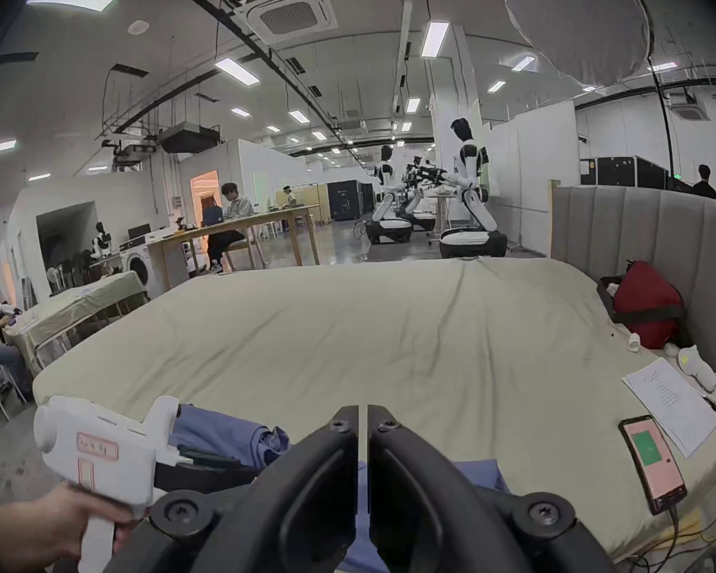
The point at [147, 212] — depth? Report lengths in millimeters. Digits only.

5845

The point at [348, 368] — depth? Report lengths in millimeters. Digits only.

447

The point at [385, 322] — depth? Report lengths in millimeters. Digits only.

603

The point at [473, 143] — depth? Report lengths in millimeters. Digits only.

2058

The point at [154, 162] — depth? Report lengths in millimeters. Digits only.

5608

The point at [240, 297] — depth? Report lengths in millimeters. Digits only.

907

